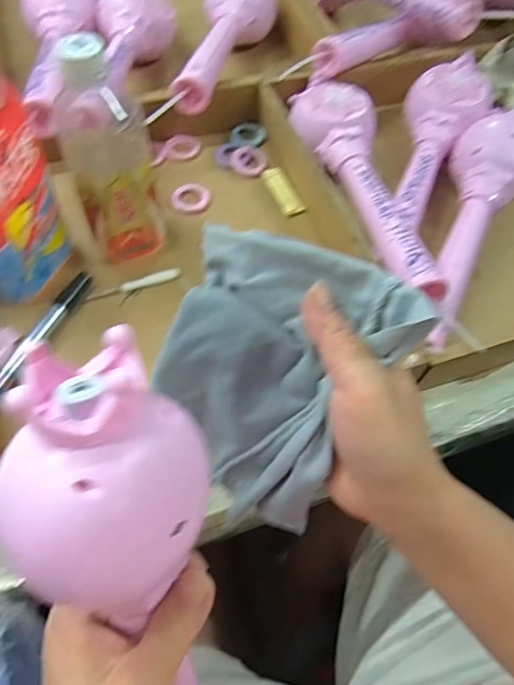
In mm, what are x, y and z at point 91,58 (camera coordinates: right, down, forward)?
(-111, -191, 343)

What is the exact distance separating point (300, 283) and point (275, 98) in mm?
369

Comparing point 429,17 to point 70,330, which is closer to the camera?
point 70,330

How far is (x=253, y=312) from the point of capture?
0.27 m

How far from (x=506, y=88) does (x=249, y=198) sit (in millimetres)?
351

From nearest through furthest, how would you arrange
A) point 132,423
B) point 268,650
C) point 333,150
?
point 132,423, point 333,150, point 268,650

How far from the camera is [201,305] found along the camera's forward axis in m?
0.27

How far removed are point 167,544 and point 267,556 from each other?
2.210ft

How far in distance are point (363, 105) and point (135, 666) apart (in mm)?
509

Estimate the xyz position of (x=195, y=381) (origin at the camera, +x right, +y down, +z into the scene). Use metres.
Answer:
(-0.035, 0.022, 0.293)

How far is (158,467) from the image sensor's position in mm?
198

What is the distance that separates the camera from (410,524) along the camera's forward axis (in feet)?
0.83

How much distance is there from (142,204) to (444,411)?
31.3cm

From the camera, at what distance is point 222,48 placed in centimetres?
54.1

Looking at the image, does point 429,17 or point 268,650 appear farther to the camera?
point 268,650

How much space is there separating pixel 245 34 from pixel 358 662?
702mm

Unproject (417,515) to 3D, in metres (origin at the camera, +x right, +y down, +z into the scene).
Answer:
(0.078, 0.084, 0.248)

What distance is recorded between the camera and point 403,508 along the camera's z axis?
0.816ft

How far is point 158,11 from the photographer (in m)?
0.58

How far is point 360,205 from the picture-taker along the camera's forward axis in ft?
1.52

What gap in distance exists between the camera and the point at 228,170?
0.55 meters

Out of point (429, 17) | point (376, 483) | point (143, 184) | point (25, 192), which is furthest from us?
point (429, 17)

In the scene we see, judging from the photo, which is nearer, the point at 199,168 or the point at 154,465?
the point at 154,465
